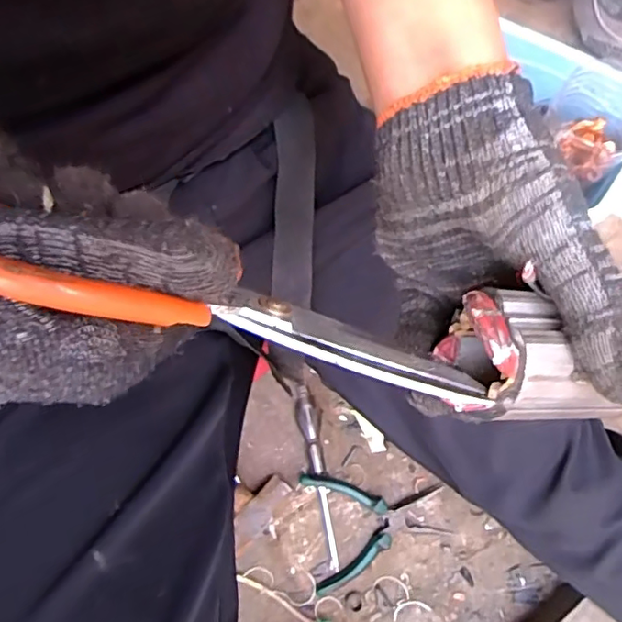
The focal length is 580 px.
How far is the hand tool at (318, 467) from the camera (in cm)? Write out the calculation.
Edge pixels: (297, 383), (339, 570)
True size parallel to the image plane ≈ 22.5 cm
Apparent size = √((339 − 297)² + (570 − 383)²) = 192 px
Depth = focal length × true size ÷ apparent size = 580 × 22.5 ÷ 192 = 68.0 cm
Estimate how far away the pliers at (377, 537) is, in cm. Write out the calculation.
Edge pixels: (301, 485), (441, 485)
True size parallel to the image plane ≈ 15.8 cm
Apparent size = 441 − 301 = 140 px
Depth = focal length × true size ÷ apparent size = 580 × 15.8 ÷ 140 = 65.5 cm
